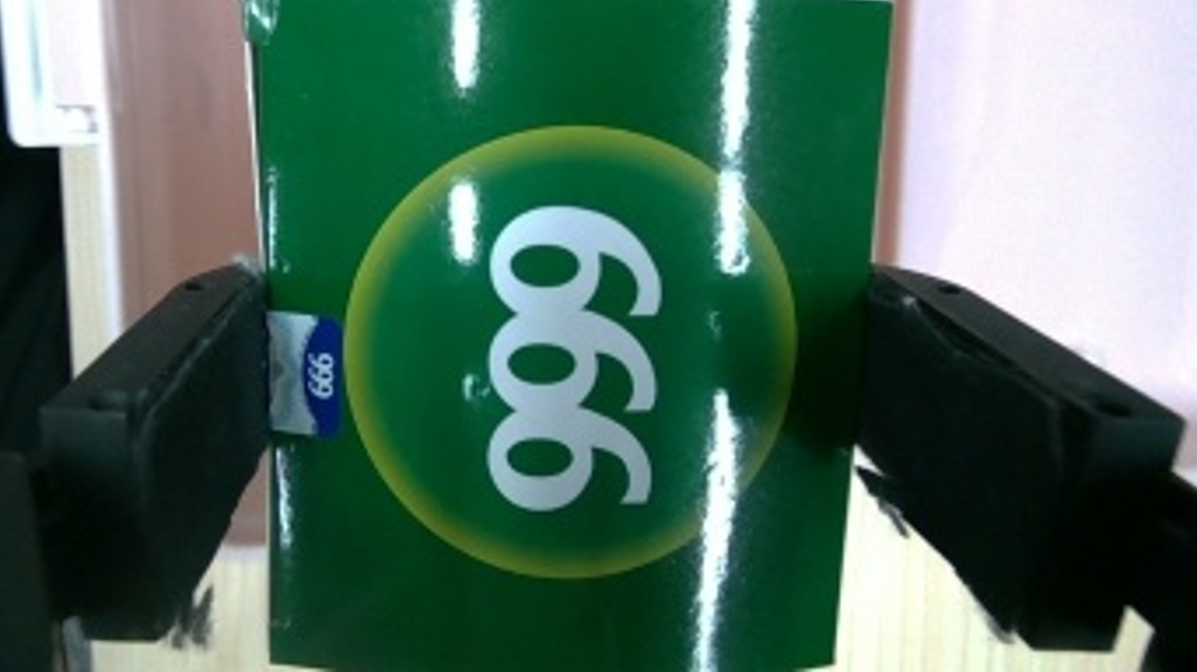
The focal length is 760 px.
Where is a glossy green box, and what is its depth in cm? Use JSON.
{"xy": [568, 159], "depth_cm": 8.3}
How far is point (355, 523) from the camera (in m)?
0.09
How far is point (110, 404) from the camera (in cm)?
6.5
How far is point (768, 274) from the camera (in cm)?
8.6
